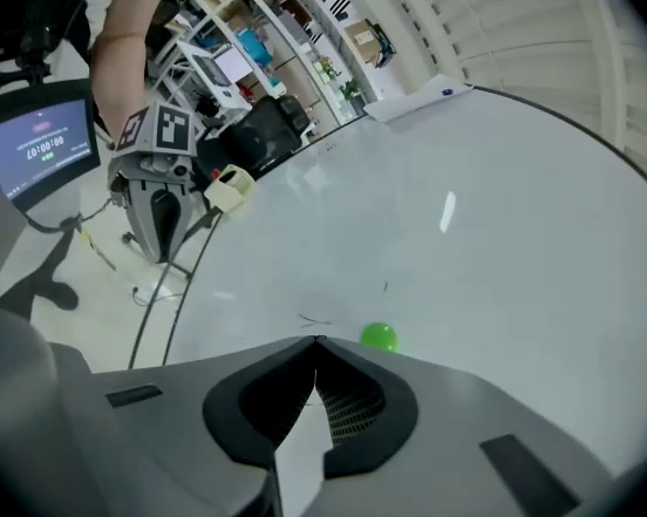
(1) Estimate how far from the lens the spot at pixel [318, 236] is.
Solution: 25 cm.
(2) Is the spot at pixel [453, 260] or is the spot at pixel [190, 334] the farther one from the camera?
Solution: The spot at pixel [190, 334].
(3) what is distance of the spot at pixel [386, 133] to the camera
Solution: 31 cm.
